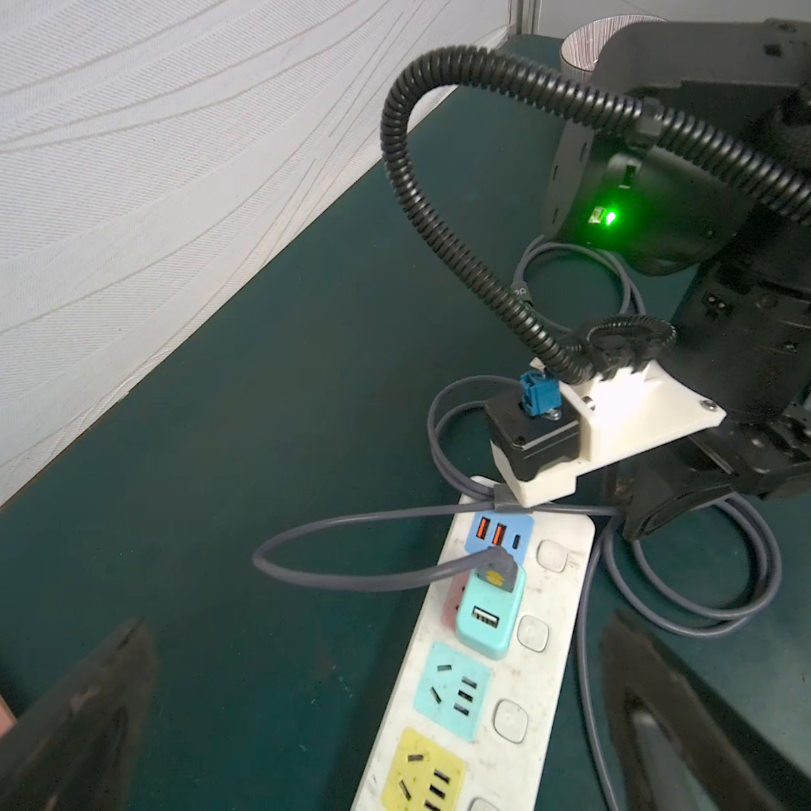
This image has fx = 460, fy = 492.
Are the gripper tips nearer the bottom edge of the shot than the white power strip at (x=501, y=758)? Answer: Nope.
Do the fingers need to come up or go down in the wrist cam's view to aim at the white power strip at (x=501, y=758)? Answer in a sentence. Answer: From the wrist cam's viewpoint, getting the tool on the white power strip at (x=501, y=758) means going down.
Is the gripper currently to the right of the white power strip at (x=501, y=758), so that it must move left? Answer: Nope.
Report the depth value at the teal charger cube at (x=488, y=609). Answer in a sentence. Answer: The scene depth at the teal charger cube at (x=488, y=609) is 0.238 m.
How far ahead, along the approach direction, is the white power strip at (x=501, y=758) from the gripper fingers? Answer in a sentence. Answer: Projected onto the approach axis, the distance from the fingertips to the white power strip at (x=501, y=758) comes to 0.061 m.
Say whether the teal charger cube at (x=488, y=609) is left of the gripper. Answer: Nope.
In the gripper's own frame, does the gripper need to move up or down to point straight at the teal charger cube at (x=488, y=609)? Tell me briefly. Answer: Go down.
